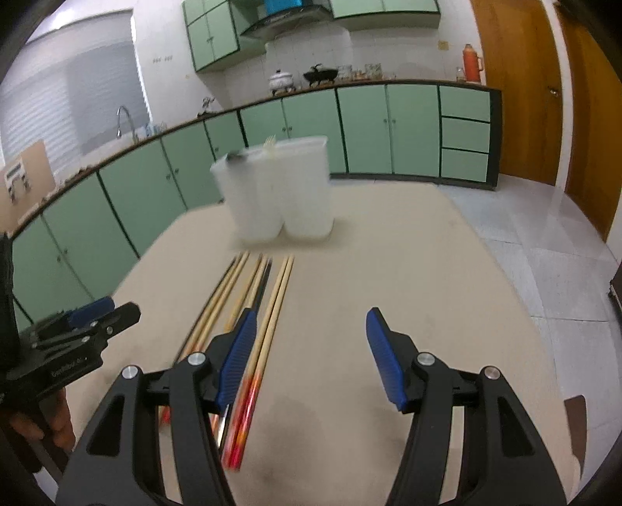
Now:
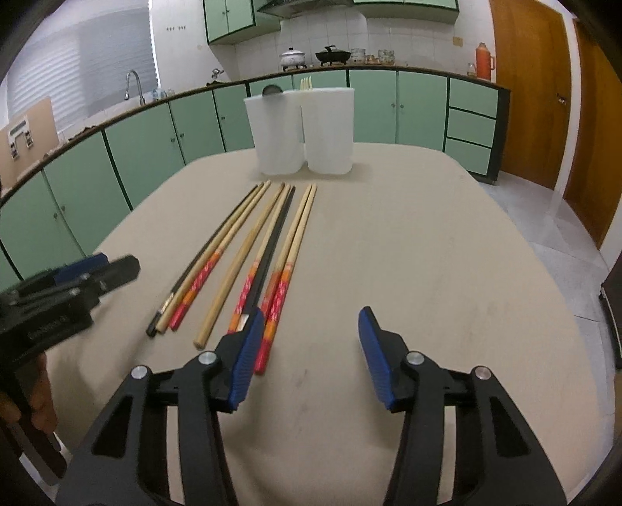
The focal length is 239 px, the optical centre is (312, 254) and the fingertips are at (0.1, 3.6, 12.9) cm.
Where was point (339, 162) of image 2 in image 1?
[317, 223]
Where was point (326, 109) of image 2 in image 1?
[296, 172]
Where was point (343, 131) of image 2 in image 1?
[317, 192]
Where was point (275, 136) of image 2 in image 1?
[249, 202]
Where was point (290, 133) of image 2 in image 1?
[263, 198]
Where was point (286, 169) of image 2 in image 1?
[265, 233]
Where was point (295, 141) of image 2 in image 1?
[270, 205]
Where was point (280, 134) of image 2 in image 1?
[253, 201]
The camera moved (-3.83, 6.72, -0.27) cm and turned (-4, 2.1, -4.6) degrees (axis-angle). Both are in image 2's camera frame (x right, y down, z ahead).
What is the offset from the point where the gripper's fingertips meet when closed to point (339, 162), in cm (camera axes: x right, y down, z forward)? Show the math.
Same point in image 1: (317, 223)
Lens distortion: too large to triangulate
Estimated depth ≈ 31.4 cm
Right of the camera ≈ 3.9 cm
Down from the camera ≈ -12.8 cm
From the fingertips = (right, down, depth) - fingertips = (3.9, -12.8, 31.4) - (0.1, 3.6, 12.9) = (3.8, -16.4, 18.5) cm
If I closed now, would that point be between the fingertips? no
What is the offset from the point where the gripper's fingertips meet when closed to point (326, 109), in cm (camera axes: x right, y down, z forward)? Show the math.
Same point in image 1: (296, 172)
Lens distortion: too large to triangulate
Estimated depth ≈ 26.2 cm
Right of the camera ≈ 1.8 cm
Down from the camera ≈ -18.4 cm
From the fingertips = (right, down, depth) - fingertips = (1.8, -18.4, 26.2) - (0.1, 3.6, 12.9) = (1.7, -22.0, 13.3) cm
If I closed now, would that point be between the fingertips? no
